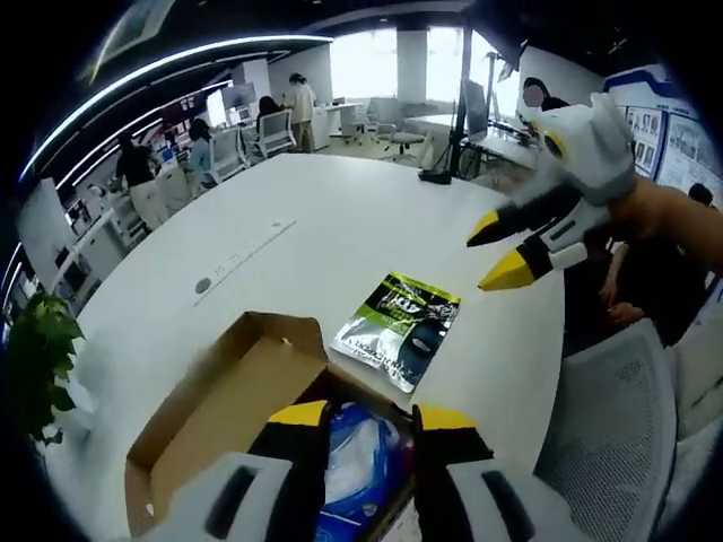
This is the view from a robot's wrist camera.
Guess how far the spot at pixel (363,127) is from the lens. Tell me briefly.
In camera coordinates, the spot at pixel (363,127) has a depth of 330.0 cm.
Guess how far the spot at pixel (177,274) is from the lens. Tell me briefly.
In camera coordinates, the spot at pixel (177,274) has a depth of 40.9 cm.
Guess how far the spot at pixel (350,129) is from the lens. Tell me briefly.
In camera coordinates, the spot at pixel (350,129) has a depth of 343.5 cm.
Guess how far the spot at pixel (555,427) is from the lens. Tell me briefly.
In camera coordinates, the spot at pixel (555,427) has a depth of 21.1 cm.
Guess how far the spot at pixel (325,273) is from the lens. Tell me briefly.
In camera coordinates, the spot at pixel (325,273) has a depth of 38.3 cm.
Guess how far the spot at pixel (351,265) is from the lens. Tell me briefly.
In camera coordinates, the spot at pixel (351,265) has a depth of 39.3 cm.
